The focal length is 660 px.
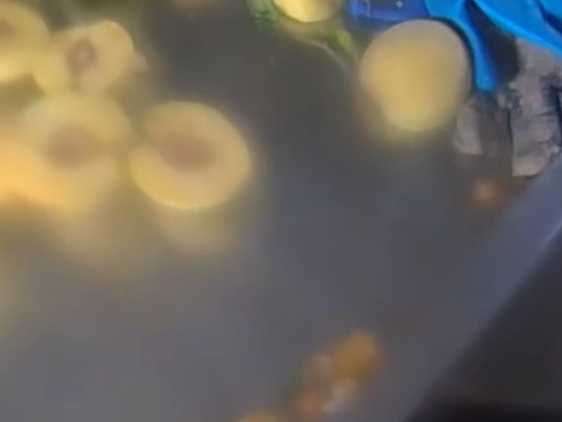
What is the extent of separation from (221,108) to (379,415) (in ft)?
0.722

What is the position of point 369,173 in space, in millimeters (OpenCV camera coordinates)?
(57, -24, 420)

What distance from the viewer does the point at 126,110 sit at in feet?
1.353

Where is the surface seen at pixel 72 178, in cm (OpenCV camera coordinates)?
(-11.9, -1.9, 37.7)

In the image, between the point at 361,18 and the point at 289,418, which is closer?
the point at 289,418

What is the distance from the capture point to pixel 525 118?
1.380 ft

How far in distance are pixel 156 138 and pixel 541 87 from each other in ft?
0.796

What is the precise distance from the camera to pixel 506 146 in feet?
1.392

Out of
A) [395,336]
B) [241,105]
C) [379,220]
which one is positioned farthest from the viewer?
[241,105]

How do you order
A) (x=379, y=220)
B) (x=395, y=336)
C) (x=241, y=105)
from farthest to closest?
1. (x=241, y=105)
2. (x=379, y=220)
3. (x=395, y=336)

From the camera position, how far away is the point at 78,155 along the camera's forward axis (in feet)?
1.231

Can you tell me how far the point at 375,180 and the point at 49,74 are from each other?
217 millimetres

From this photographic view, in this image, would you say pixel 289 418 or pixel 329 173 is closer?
pixel 289 418

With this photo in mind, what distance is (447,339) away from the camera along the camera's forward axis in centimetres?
33.5

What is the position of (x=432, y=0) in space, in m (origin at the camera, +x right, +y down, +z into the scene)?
(0.101, -0.139, 0.434)

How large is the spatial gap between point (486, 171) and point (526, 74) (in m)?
0.072

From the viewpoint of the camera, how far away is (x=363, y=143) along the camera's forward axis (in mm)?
429

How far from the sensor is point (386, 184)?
1.365 ft

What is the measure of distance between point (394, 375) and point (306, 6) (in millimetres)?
266

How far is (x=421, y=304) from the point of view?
1.151 feet

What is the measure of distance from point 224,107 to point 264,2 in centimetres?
9.5

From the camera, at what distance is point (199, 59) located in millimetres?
454
